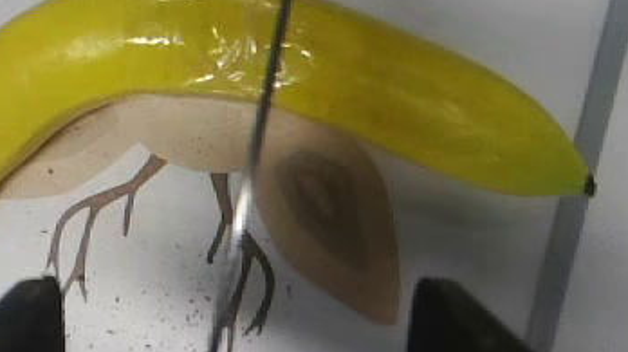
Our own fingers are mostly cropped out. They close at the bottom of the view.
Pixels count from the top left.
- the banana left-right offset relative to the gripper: 34 mm left
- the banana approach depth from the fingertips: 130 mm
